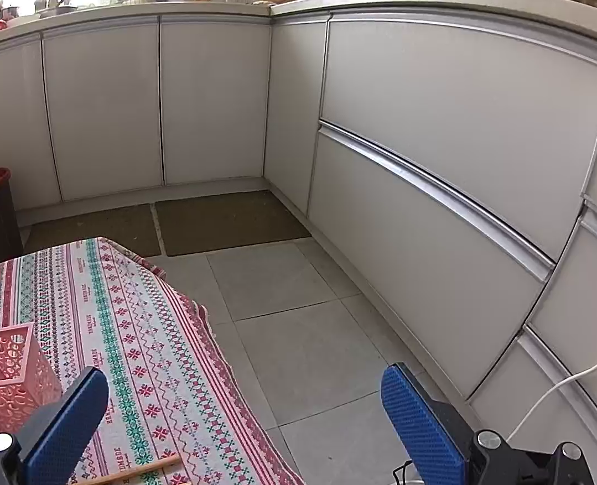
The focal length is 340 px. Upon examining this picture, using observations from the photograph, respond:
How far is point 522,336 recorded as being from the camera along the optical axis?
17.97 inches

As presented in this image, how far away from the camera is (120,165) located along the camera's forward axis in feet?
3.599

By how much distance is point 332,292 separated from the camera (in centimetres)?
95.0

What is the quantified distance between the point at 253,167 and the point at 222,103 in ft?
1.005

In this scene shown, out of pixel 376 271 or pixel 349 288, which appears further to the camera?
pixel 349 288

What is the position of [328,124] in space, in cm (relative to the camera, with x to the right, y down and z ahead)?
(9.0, -33.0, 91.0)

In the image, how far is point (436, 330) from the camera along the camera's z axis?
65.3 cm

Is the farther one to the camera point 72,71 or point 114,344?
point 72,71

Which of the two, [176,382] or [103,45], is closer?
[176,382]

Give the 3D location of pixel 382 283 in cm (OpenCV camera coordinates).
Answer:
(20.6, 9.8, 81.4)

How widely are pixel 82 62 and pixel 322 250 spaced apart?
1032 millimetres

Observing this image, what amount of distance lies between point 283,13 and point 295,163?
53.2 cm

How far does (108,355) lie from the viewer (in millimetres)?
359

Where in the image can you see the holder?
[8, 380]

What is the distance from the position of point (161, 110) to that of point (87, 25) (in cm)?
42.3

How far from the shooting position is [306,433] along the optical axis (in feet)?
1.897

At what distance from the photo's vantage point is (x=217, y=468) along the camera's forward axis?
26.8cm

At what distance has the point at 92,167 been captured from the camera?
1.046 metres
